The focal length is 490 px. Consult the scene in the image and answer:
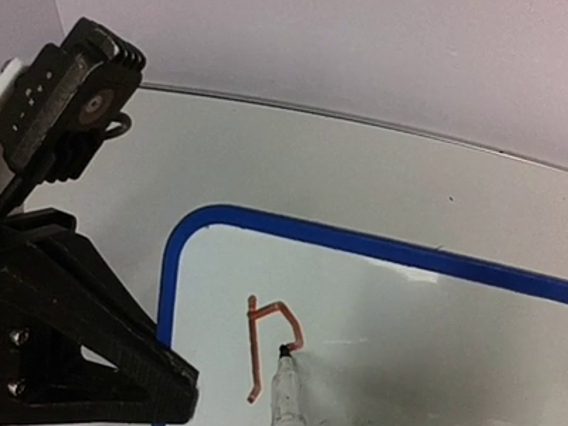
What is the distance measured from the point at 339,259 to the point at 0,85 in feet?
0.41

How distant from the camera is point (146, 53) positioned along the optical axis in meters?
0.70

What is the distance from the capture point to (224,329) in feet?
0.49

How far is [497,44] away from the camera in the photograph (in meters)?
0.47

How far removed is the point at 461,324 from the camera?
0.12 meters

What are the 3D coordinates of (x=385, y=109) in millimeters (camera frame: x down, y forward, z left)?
(-128, 581, -124)

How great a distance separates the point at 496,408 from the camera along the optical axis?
0.402ft

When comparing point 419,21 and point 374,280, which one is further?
point 419,21

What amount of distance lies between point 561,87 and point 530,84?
3.5 centimetres

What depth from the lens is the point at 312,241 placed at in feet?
0.45

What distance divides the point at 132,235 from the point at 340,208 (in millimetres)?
191

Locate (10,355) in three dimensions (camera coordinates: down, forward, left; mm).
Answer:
(47, 144, 94)

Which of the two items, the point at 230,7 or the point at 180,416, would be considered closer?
the point at 180,416

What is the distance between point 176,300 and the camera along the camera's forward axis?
153 mm

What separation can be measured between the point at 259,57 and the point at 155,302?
14.85 inches

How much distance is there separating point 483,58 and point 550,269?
0.24 metres

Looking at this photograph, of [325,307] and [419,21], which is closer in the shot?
[325,307]

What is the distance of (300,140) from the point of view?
1.744 ft

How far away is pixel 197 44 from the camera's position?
648 mm

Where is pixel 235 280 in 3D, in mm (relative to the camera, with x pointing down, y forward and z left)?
(21, 147, 15)

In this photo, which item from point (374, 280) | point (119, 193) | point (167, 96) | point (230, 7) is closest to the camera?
point (374, 280)

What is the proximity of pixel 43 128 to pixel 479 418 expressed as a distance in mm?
159

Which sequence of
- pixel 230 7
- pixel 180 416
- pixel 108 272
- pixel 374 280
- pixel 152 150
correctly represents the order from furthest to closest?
pixel 230 7, pixel 152 150, pixel 108 272, pixel 180 416, pixel 374 280
